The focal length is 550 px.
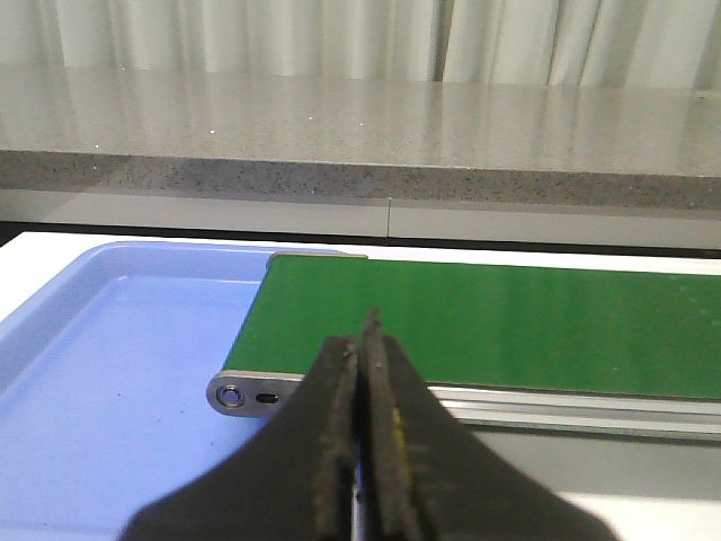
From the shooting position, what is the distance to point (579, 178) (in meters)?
0.583

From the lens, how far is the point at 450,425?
81 mm

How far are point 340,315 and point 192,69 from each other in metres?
0.958

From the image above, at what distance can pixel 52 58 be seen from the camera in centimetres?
115.5

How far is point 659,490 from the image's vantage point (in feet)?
1.071

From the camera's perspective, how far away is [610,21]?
1.076 m

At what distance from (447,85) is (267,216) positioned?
627 millimetres

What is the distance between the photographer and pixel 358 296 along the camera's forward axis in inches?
15.23

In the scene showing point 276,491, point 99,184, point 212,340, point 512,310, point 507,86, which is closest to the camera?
point 276,491

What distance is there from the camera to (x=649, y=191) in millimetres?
581

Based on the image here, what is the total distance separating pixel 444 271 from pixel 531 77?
2.731ft

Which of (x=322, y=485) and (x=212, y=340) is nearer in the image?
(x=322, y=485)

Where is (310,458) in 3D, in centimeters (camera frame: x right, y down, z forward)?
(-0.7, 2.7, 7.1)

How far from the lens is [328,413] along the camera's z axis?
0.274 ft

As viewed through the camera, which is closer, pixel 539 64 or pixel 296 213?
pixel 296 213

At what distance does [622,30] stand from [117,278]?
105.0cm

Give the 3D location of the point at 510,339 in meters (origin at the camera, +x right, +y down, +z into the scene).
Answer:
(0.092, 0.058, 0.343)

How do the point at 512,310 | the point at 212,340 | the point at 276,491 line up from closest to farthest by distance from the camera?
the point at 276,491
the point at 512,310
the point at 212,340

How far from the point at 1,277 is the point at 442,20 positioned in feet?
2.980

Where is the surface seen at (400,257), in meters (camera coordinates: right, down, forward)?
(0.042, 0.013, 0.599)

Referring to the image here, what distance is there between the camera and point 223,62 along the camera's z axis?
3.719 ft

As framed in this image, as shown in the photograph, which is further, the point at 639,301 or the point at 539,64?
the point at 539,64

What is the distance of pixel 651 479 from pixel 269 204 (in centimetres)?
43.7
